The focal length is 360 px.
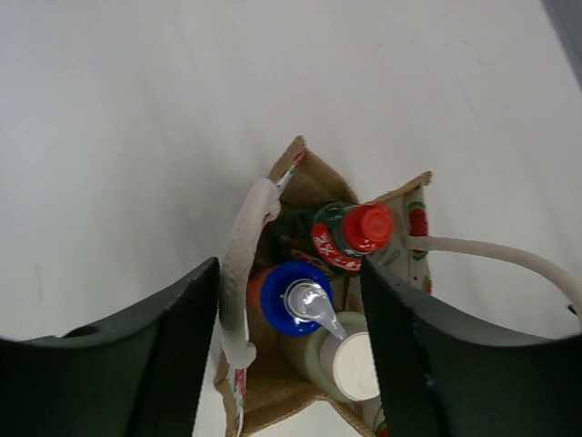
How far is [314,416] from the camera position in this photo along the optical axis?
373 mm

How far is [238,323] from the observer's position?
0.140 m

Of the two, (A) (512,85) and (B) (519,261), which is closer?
(B) (519,261)

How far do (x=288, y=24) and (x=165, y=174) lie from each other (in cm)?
24.8

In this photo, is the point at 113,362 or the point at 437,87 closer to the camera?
the point at 113,362

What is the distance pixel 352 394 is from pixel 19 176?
36.6 cm

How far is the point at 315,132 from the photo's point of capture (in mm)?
430

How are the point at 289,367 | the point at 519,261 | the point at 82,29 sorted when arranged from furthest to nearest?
1. the point at 82,29
2. the point at 289,367
3. the point at 519,261

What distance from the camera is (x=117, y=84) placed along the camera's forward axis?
385mm

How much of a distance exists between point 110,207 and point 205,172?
0.103m

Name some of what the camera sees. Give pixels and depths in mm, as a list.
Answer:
- brown canvas bag (305, 177): 285 mm

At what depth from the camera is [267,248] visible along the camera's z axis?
341 millimetres

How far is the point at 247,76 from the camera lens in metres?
0.422

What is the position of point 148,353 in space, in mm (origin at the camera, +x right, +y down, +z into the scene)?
(-32, 29, 77)

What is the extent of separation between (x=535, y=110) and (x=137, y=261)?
1.888 feet

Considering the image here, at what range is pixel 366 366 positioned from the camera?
24.8 centimetres

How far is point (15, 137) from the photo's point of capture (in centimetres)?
35.2

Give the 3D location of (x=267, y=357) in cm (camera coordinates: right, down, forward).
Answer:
(-2.6, 13.6, 35.6)
